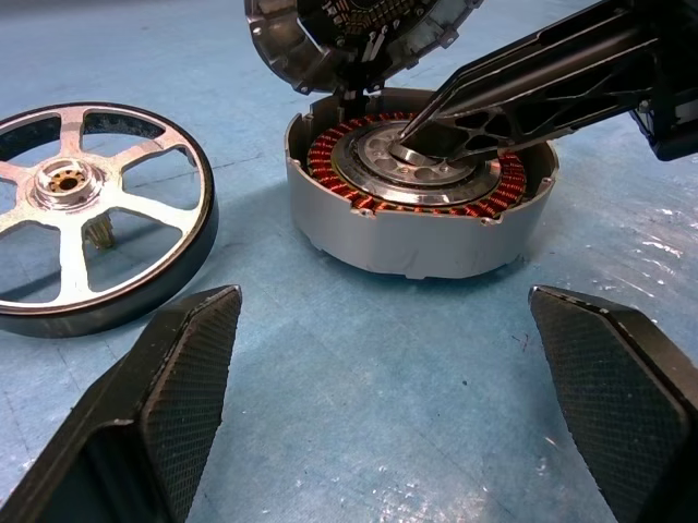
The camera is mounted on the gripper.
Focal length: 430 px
<question>Please report the distance between the lens and the spot at (553, 45). (in centimeters)</question>
<answer>The z-distance from the camera to the spot at (553, 45) is 12.2 cm.</answer>
<question>What's the range from the camera to the spot at (622, 48) (centimeters)?</question>
<answer>From the viewpoint of this photo, the spot at (622, 48) is 10.9 cm away.</answer>
<question>How far away does the spot at (100, 365) sit from the point where this was shot (centimeters)?</question>
<answer>Looking through the camera, the spot at (100, 365) is about 11.8 cm away.</answer>
<question>Depth to the spot at (28, 325), please. (in centimeters)</question>
<answer>Looking through the camera, the spot at (28, 325) is about 11.5 cm away.</answer>
<question>For the spot at (148, 59) and the spot at (512, 74), how much farther from the camera is the first (centimeters)?</question>
<answer>The difference in camera distance, the spot at (148, 59) minus the spot at (512, 74), is 17.0 cm.</answer>
<question>The rotor at (75, 218) is how far from the camera (centimeters)?</question>
<answer>From the viewpoint of this photo, the rotor at (75, 218) is 12.5 cm away.</answer>
<question>The spot at (616, 341) is how far from the camera (centimeters)?</question>
<answer>From the lens, the spot at (616, 341) is about 7.2 cm away.</answer>
